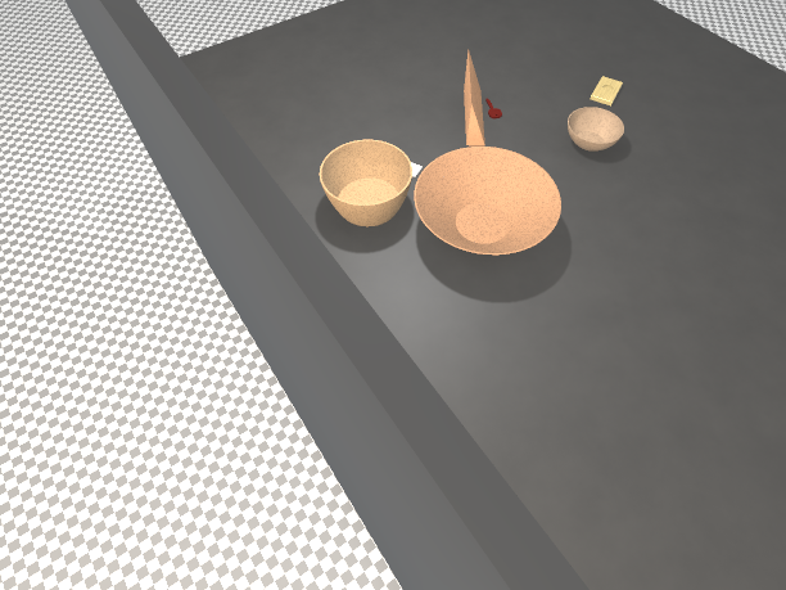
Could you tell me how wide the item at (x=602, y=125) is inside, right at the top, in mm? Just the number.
94
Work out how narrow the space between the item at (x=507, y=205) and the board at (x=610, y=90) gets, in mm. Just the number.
292
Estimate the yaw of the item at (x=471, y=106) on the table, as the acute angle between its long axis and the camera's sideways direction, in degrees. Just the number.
87
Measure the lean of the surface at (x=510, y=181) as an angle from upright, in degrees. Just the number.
47
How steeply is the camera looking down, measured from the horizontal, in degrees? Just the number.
57
